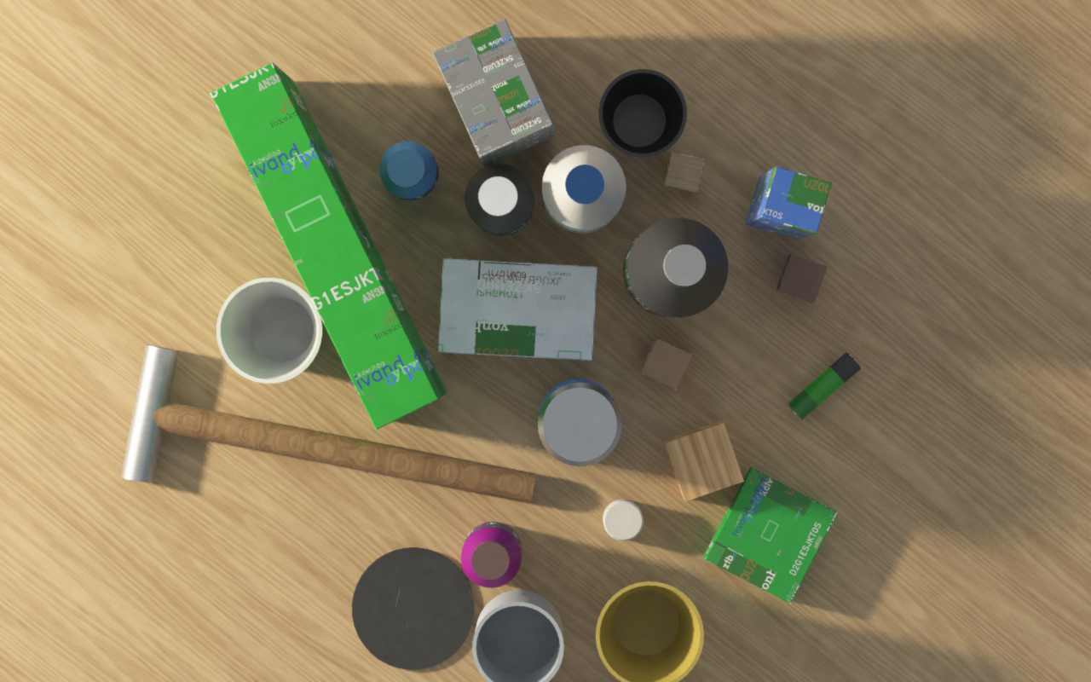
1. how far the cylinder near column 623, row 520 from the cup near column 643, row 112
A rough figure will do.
Roughly 0.3 metres
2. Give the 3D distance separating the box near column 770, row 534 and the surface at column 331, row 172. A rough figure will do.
Roughly 0.5 metres
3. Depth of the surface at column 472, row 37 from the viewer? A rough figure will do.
Roughly 2.3 metres
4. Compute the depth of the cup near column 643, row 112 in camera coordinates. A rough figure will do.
Roughly 2.5 metres
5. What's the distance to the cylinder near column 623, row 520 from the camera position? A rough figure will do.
Roughly 2.4 metres
